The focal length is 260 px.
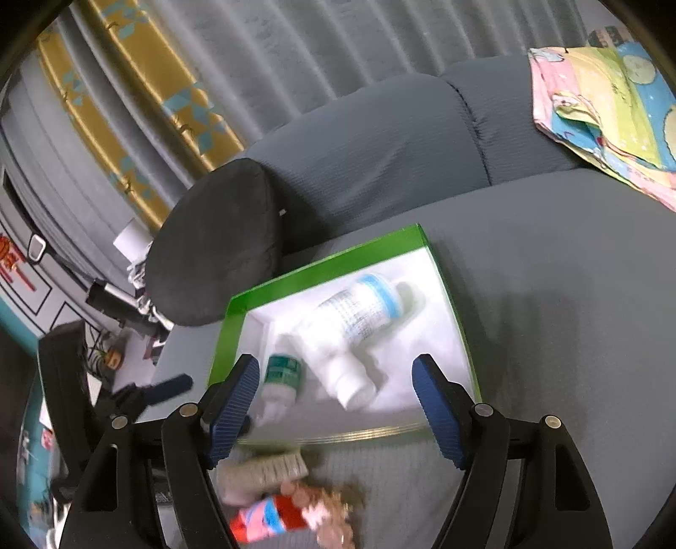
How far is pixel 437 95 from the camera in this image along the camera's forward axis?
33.2cm

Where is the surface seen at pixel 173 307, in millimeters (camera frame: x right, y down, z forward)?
(-319, 35, 441)

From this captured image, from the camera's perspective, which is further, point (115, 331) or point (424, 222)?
point (115, 331)

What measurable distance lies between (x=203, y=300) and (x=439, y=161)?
46.9cm

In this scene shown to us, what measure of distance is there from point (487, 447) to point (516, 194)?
0.397 m

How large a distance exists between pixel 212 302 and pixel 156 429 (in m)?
0.371

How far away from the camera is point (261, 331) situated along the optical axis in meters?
0.367

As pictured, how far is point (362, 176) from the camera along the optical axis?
0.417 metres

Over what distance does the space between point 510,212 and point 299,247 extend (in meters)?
0.380

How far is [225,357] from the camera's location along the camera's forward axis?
0.957 ft

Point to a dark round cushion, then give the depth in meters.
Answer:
[216,253], 0.380 meters

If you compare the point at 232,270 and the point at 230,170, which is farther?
the point at 230,170

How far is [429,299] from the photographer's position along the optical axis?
10.50 inches

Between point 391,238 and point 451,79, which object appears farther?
point 451,79

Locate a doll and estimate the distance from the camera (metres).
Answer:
(287, 510), 0.155 metres

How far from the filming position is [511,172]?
0.343m

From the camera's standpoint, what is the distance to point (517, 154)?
1.037 ft

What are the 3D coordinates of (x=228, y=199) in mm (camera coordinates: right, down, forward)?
(-173, -146, 379)

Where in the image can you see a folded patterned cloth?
(608, 110)

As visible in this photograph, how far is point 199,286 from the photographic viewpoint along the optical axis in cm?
40.6
